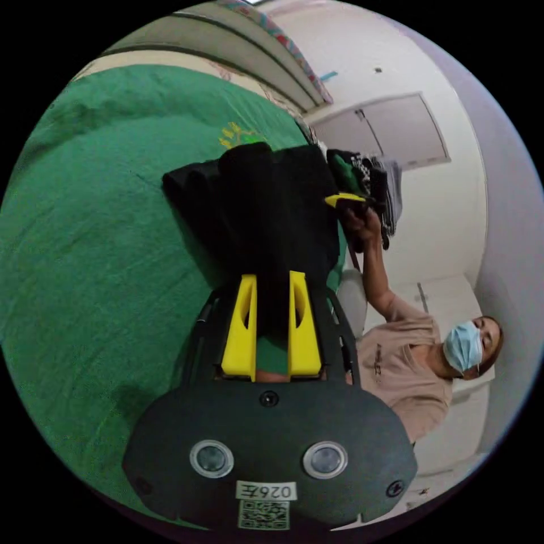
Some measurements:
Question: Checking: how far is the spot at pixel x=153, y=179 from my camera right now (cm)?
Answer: 12.6

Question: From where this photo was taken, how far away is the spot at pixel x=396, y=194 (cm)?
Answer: 66.7

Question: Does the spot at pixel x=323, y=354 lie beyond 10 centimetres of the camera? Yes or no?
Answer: no

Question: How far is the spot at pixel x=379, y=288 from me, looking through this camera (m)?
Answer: 0.488

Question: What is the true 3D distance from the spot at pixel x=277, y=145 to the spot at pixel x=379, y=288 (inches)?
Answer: 22.3

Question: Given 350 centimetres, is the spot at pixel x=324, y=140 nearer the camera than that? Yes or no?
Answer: yes

